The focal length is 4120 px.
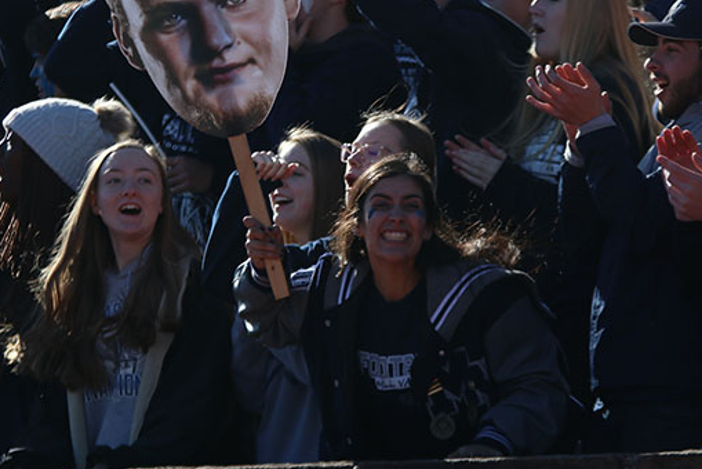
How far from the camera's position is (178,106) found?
1166 centimetres

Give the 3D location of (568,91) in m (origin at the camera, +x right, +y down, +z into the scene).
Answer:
(0.62, -0.41, 11.82)

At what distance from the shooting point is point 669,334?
11749mm

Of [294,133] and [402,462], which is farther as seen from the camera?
[294,133]

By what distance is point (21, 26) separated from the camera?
55.9ft

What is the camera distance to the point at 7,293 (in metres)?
13.6

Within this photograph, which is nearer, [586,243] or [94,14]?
[586,243]

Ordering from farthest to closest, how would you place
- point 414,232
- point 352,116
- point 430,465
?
point 352,116 → point 414,232 → point 430,465

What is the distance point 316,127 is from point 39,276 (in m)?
1.40

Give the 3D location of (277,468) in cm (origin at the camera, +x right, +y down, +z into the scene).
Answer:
(-18, 57, 1009)

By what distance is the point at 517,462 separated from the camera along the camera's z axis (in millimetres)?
9719

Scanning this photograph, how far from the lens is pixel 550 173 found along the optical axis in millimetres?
13718

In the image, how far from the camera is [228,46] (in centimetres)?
1153

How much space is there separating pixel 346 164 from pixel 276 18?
6.19ft

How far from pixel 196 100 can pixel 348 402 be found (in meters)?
0.97

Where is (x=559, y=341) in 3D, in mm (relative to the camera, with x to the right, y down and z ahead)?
(638, 328, 12636)

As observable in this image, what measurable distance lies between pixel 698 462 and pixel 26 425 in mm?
4240

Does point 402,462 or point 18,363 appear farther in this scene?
point 18,363

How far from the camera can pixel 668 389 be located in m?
11.7

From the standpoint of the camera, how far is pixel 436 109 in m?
14.4

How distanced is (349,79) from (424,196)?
2679 millimetres

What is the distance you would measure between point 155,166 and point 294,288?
109 cm

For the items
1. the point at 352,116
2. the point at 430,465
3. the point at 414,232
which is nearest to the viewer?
the point at 430,465
